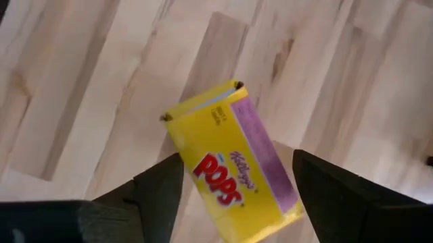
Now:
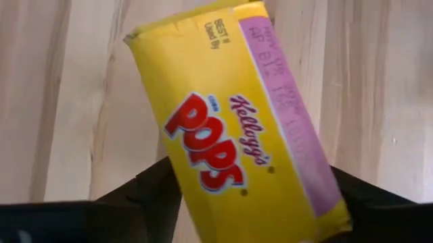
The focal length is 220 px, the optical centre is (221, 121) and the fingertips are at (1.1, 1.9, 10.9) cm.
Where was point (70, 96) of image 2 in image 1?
[110, 55]
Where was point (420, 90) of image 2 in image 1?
[385, 129]
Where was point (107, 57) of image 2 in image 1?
[149, 32]
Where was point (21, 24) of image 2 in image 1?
out of view
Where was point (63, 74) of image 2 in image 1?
[108, 35]
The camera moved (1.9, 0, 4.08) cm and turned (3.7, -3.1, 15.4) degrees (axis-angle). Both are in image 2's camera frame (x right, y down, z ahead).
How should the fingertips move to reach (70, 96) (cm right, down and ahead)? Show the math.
In image 1: (110, 55)
Lens distortion: small
With the camera's turn undone = (110, 55) rotated by (-3.7, 3.1, -15.4) degrees = (115, 100)
Disparity in x = 115 - 70 = 45 px
Pixels from centre = 115 - 221 = -106 px
Depth = (focal length * move right - pixels from centre * move ahead) / disparity = (220 * 1.9 - (-106) * 4.08) / 45 = (418 - (-432.48)) / 45 = 850.48 / 45 = 18.9 cm
Right of the camera ~ -13.2 cm
Down from the camera ~ -2.1 cm
Offset = (right, down, depth) - fingertips = (-13.2, -2.1, 18.9) - (1.1, 1.9, 10.9) = (-14.3, -4.0, 8.0) cm
If I closed now, would that point be between the fingertips? no
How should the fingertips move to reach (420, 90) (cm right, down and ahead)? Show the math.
In image 1: (385, 129)
Lens distortion: small
With the camera's turn undone = (385, 129) rotated by (-3.7, 3.1, -15.4) degrees = (402, 96)
Disparity in x = 402 - 420 = -18 px
Pixels from centre = 402 - 221 = 181 px
Depth = (focal length * move right - pixels from centre * move ahead) / disparity = (220 * 1.9 - 181 * 4.08) / (-18) = (418 - 738.48) / (-18) = -320.48 / (-18) = 17.8 cm
Right of the camera ~ 16.3 cm
Down from the camera ~ -2.6 cm
Offset = (right, down, depth) - fingertips = (16.3, -2.6, 17.8) - (1.1, 1.9, 10.9) = (15.2, -4.5, 6.9) cm
If I closed now, would that point be between the fingertips? no
